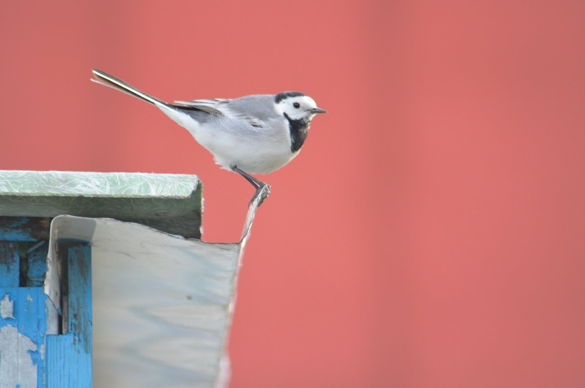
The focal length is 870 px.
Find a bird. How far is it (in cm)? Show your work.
Pixel: (239, 126)
Endpoints: (91, 79), (303, 142)
Apparent size = √((303 − 91)² + (142 − 79)²) = 221 px
Actual size ≈ 16.0 cm
Depth = focal length × actual size ÷ apparent size = 870 × 16.0 ÷ 221 = 63.0 cm
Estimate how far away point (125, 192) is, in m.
0.415
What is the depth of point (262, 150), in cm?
60.9
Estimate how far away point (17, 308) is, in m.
0.445
